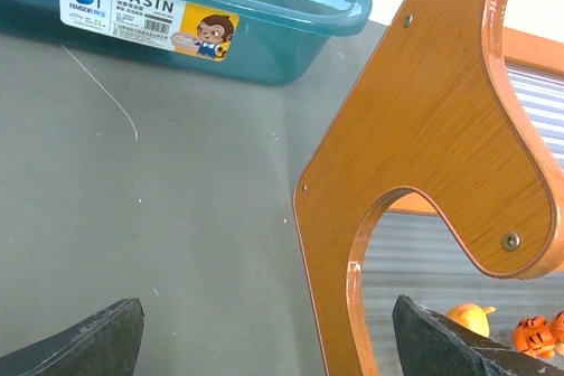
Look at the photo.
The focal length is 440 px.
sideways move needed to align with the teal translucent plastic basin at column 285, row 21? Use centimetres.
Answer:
right: 1.3
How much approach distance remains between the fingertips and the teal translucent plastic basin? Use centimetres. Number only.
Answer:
25.5
